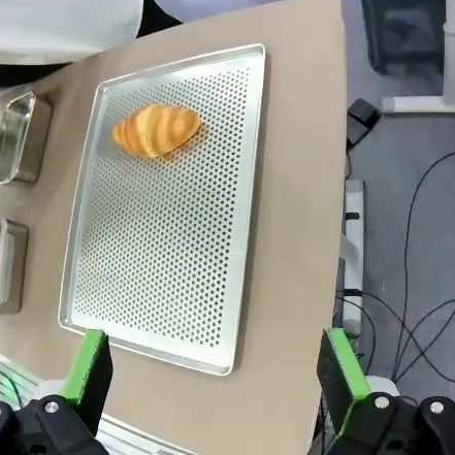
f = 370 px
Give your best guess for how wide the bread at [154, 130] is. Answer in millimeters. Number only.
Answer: 71
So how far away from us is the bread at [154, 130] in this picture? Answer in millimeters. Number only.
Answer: 461
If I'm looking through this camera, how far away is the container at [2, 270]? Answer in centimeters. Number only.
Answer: 57.7
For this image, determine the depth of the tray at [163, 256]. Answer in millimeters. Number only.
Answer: 475
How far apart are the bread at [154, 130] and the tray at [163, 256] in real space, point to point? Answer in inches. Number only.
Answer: 6.4
